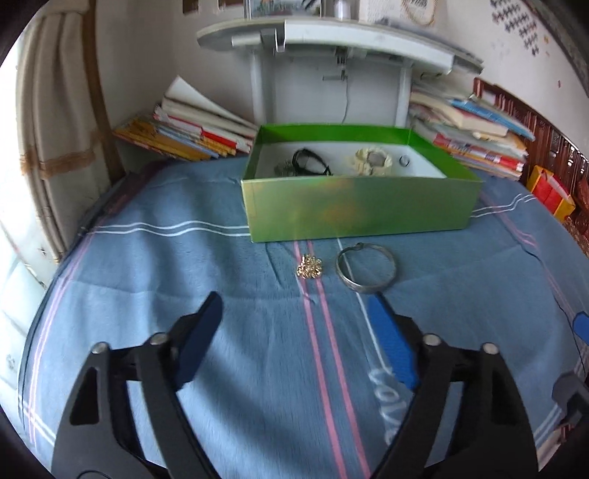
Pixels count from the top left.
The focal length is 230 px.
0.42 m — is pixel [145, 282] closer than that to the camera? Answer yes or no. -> yes
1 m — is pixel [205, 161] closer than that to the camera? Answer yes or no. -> yes
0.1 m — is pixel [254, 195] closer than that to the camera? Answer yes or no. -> no
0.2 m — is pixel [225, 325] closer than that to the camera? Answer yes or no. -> yes
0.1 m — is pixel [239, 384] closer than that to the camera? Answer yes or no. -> no
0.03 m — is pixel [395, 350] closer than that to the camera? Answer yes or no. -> no
